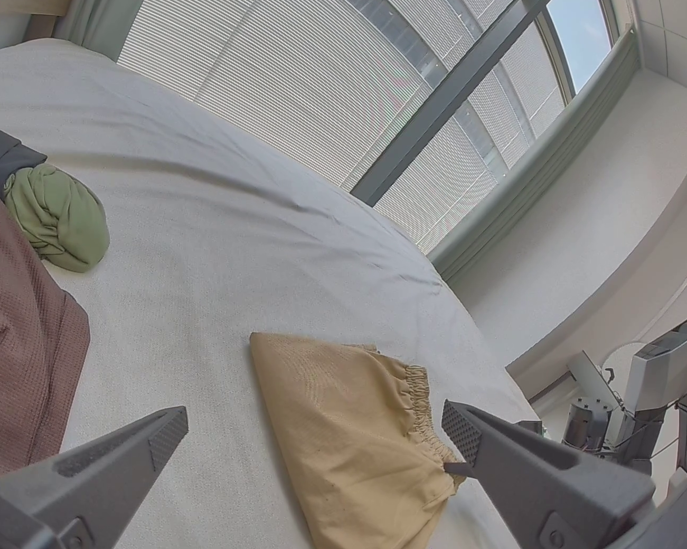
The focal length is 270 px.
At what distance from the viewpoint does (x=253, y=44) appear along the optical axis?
855 millimetres

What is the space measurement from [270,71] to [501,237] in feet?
6.10

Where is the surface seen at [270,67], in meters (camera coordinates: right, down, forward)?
(-0.284, -0.872, 0.948)

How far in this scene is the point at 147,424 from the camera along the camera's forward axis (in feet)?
0.21

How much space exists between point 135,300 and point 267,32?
1185 millimetres

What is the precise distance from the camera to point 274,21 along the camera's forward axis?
0.82 m

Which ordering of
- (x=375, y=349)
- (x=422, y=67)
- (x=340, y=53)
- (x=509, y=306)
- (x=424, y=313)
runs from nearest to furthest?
(x=375, y=349)
(x=424, y=313)
(x=340, y=53)
(x=422, y=67)
(x=509, y=306)

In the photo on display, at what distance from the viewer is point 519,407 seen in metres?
0.79

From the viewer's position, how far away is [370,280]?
657mm

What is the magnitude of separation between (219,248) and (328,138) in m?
1.14

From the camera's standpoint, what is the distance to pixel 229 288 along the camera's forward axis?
1.049 ft

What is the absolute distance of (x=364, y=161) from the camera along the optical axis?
4.767 ft

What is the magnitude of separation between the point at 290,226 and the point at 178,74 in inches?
35.55

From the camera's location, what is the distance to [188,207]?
364 millimetres

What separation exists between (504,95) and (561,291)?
1.30m

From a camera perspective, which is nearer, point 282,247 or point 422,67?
point 282,247

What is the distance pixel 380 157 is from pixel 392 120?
21.3 centimetres

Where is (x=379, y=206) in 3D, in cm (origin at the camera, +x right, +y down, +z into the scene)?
(21.6, -39.3, 157.6)

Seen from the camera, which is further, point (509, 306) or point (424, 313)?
point (509, 306)

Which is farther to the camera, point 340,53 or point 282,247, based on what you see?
point 340,53

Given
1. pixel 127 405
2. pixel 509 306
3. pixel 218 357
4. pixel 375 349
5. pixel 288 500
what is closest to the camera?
pixel 127 405

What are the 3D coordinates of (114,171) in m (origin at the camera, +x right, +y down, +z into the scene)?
(-0.326, -0.151, 0.296)

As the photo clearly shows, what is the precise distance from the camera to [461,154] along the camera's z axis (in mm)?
1524
